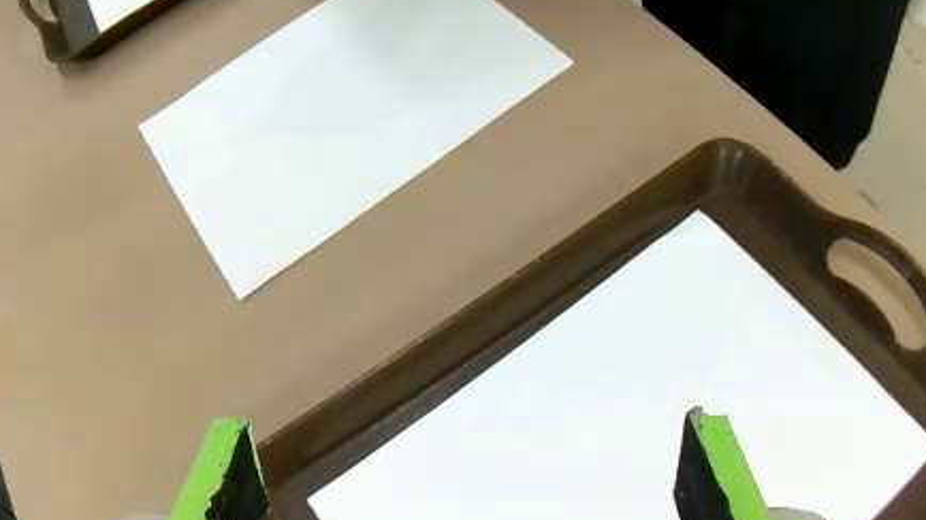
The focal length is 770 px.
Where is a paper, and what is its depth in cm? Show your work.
Position in the image: (340, 107)
Edge pixels: (187, 214), (493, 0)
Size in pixels = sqrt((493 - 187)**2 + (214 - 0)**2) = 373 px
Real size ~ 29.5 cm
Depth = focal length * real size / size in pixels = 770 * 29.5 / 373 = 60.9 cm
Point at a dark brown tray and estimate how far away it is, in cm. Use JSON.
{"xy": [724, 177], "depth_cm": 47.0}
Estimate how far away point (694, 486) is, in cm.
12.1
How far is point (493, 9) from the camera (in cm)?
60.6
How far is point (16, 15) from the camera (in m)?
0.762
